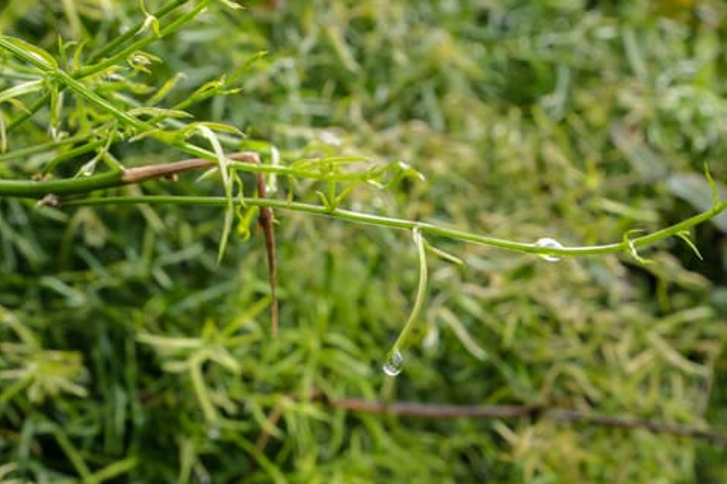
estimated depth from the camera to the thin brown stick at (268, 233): 0.252 metres
